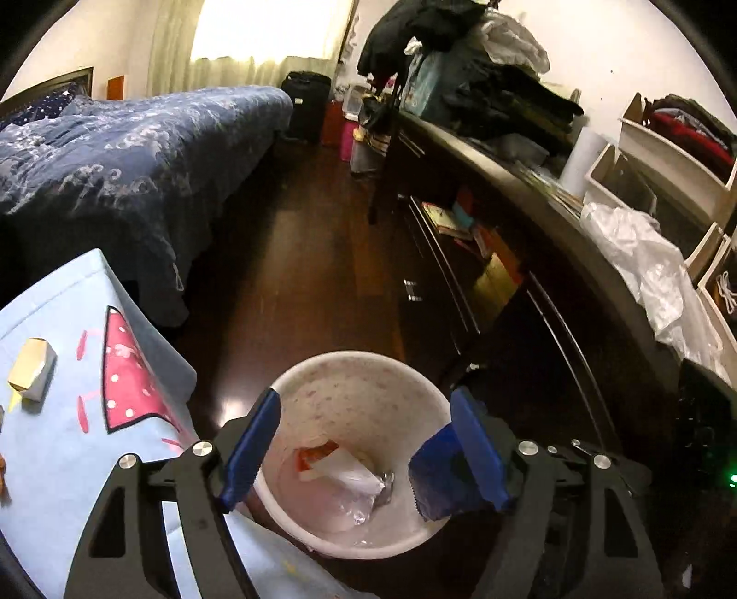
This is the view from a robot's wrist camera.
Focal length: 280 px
Prompt: Determine whether the white bin at (x=295, y=383) or the white crumpled paper at (x=355, y=479) is closer to the camera.
Response: The white bin.

Prompt: How far off is the point at (x=163, y=426) from whoever took this picture? Report lengths in cm.
Response: 13.8 centimeters.

Prompt: If I'm looking through this camera, how far away is the point at (x=143, y=457)? Report lengths in cm.
Response: 11.7 centimeters.

Prompt: In terms of depth, which comes first from the camera: the point at (x=560, y=261) or the point at (x=380, y=193)?
Response: The point at (x=560, y=261).

